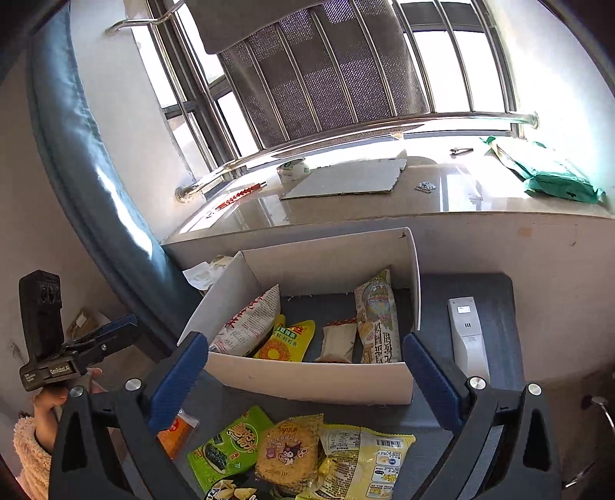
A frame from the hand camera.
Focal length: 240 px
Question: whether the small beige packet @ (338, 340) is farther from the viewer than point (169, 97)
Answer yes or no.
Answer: no

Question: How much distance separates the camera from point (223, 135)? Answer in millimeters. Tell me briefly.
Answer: Along the camera's viewing axis, point (223, 135) is 917 millimeters out.

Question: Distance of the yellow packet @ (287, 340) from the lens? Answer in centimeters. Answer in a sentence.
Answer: In camera coordinates, the yellow packet @ (287, 340) has a depth of 34.7 centimeters.

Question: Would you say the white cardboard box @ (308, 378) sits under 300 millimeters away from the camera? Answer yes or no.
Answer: yes

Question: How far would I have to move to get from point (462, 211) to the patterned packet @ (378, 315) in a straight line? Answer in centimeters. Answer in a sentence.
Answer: The direct distance between point (462, 211) and the patterned packet @ (378, 315) works out to 20.2 centimeters.

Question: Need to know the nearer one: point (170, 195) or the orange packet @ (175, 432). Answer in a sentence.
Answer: Of point (170, 195) and the orange packet @ (175, 432), the lower depth value goes to the orange packet @ (175, 432).

